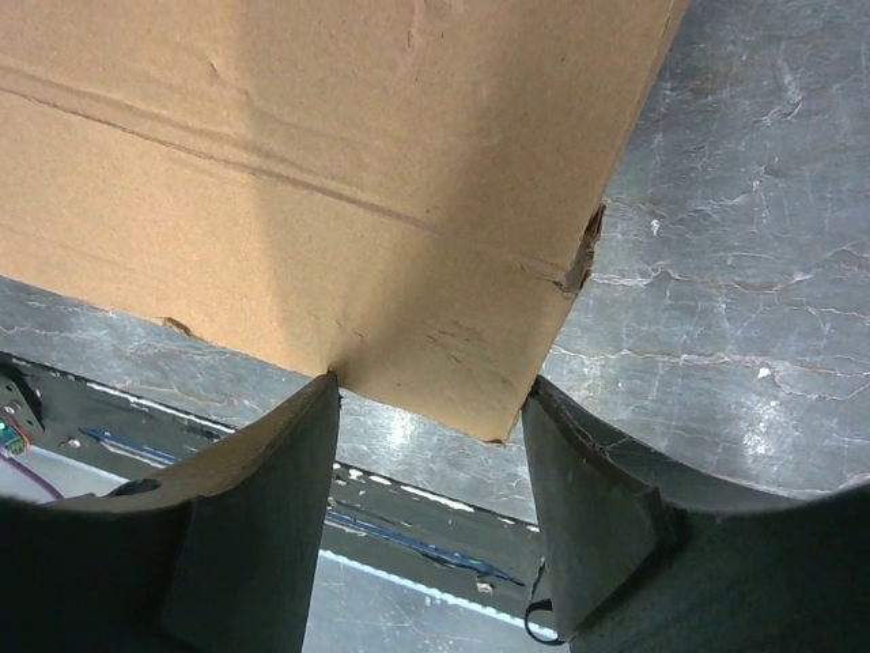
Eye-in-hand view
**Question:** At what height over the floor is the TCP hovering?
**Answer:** 3.4 inches

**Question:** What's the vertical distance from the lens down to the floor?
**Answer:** 7.5 inches

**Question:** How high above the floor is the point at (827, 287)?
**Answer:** 0.0 inches

